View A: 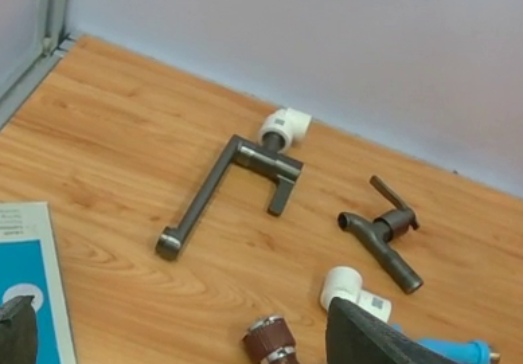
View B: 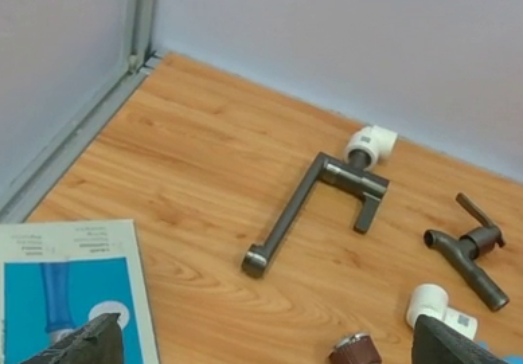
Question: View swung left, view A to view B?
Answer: yes

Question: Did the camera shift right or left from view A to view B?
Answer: left

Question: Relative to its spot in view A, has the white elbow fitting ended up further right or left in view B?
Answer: right

